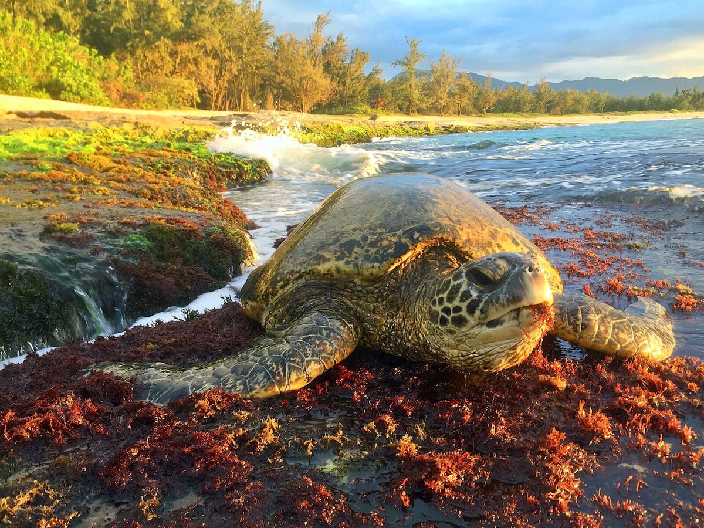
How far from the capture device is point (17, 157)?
378 inches

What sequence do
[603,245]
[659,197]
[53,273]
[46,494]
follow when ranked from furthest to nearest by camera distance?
[659,197] → [603,245] → [53,273] → [46,494]

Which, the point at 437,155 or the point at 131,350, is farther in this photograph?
the point at 437,155

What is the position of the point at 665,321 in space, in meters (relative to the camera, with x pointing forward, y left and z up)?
(3.61, -2.92, -0.54)

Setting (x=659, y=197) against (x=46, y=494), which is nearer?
(x=46, y=494)

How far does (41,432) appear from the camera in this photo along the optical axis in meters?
2.13

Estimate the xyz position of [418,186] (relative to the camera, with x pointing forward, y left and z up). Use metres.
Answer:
(4.24, -0.72, 0.85)

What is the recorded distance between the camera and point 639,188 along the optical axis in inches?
447

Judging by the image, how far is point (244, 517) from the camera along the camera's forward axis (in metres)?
1.66

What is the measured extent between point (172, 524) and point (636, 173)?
17.3m

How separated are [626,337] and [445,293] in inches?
65.1

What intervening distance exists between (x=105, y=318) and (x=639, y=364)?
5470mm

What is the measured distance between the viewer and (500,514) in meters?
1.74

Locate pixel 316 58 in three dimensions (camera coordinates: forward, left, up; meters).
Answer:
(56.72, 5.20, 30.02)

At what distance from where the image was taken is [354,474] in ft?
6.49

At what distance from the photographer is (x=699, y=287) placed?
15.0ft

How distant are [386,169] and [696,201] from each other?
545 inches

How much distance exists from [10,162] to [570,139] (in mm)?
41905

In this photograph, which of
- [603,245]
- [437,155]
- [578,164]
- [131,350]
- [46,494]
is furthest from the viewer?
[437,155]

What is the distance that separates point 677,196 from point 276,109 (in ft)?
168

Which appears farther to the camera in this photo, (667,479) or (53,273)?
(53,273)

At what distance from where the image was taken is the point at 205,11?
4431 cm

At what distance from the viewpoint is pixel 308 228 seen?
13.8 feet
